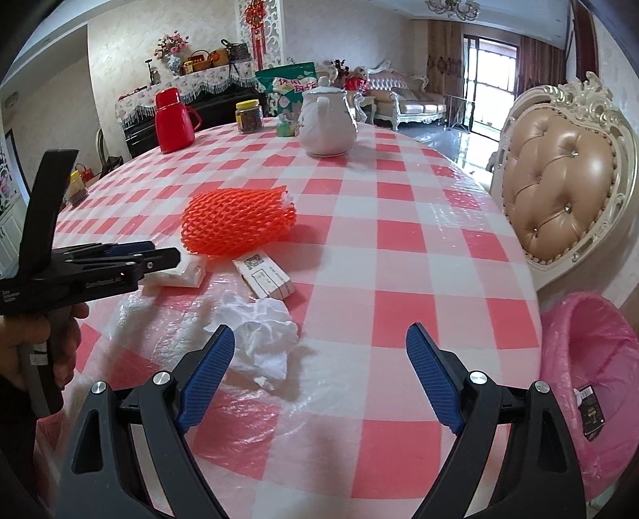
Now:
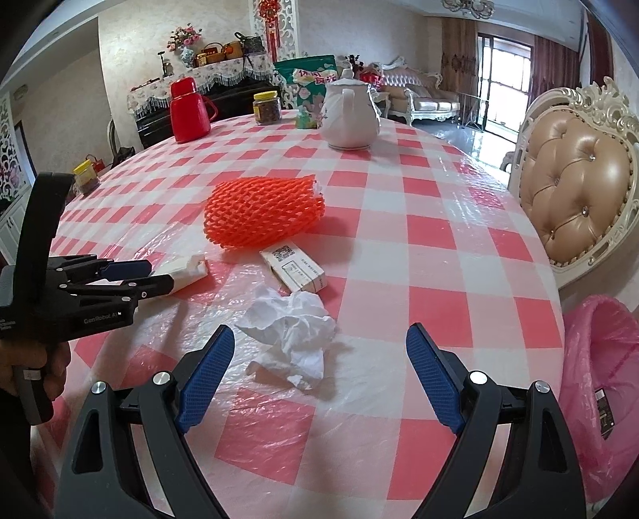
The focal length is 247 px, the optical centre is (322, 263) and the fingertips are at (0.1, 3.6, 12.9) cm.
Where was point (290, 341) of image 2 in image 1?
[253, 345]
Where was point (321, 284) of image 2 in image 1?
[288, 291]
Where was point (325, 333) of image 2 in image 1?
[288, 337]
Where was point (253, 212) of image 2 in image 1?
[225, 223]
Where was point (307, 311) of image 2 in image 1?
[270, 316]
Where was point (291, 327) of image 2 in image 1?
[254, 331]
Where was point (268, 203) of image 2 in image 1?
[238, 214]
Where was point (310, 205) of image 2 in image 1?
[279, 216]
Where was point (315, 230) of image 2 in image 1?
[286, 238]
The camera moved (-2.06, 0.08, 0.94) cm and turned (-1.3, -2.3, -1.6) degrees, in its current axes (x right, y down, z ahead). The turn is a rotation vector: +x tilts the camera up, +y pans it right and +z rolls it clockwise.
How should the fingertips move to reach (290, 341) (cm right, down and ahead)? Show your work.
Same point in image 1: (253, 345)
Lens distortion: too large to triangulate
Depth by eye ≈ 14.3 cm
Right of the camera ≈ -1.9 cm
Down from the camera ≈ 4.7 cm
Offset = (right, down, depth) − fingertips = (-1.9, 4.7, 14.3) − (0.1, 3.6, 12.9) = (-2.0, 1.1, 1.4) cm
Between the fingers? maybe
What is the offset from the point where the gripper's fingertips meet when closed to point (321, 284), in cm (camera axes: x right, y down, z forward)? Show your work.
Same point in image 1: (288, 291)
Lens distortion: small
With the camera's turn undone = (288, 291) rotated by (1.3, 2.3, 1.6) degrees = (297, 284)
Disparity in x = 297 − 321 = -24 px
Pixels from centre = 297 − 322 = -25 px
Depth = (focal length × move right − pixels from centre × move ahead) / disparity = (247 × (-2.06) − (-25) × 0.94) / (-24) = (-508.82 − (-23.5)) / (-24) = -485.32 / (-24) = 20.2 cm
Right of the camera = (x − centre x) × depth / focal length = (321 − 322) × 20.2 / 247 = -0.1 cm
Down from the camera = (y − centre y) × depth / focal length = (284 − 263) × 20.2 / 247 = 1.7 cm
Offset = (right, down, depth) − fingertips = (-0.1, 1.7, 20.2) − (0.1, 3.6, 12.9) = (-0.2, -1.9, 7.3) cm
Between the fingers? no
